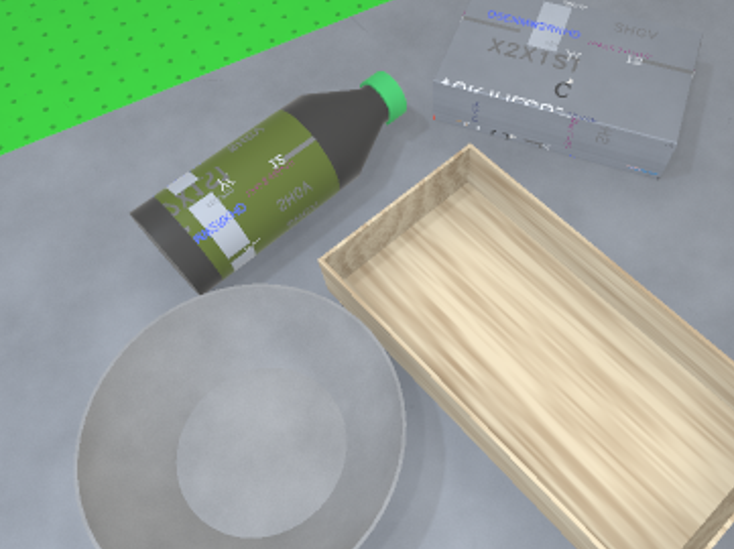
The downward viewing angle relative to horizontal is 62 degrees.
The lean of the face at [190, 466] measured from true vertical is 90 degrees.
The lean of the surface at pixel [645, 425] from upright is 90 degrees.
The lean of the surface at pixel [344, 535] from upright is 37 degrees.
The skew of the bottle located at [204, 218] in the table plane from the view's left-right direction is 41 degrees.
